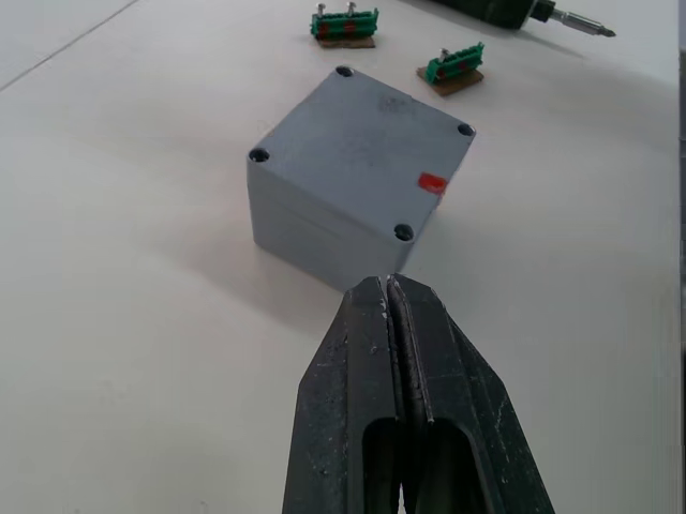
Tell me if the spot at (340, 70) is beyond 36 centimeters from the camera. (yes/no)

No.

Of the spot at (673, 377) and the spot at (13, 108), which one is farther from the camera?

spot at (13, 108)

I need to know: is the spot at (376, 155) nearer the camera than the spot at (585, 67) is? (yes/no)

Yes.

Depth reading at the spot at (296, 282) in centimetres? Leave out the unit.

19.5

distance camera the spot at (349, 93)
Give it in centimetres. Leave out the unit.

18.8

Tell me the distance between the spot at (585, 67) and the spot at (673, 377). Give it in centimetres. Leave out the unit.

24.5

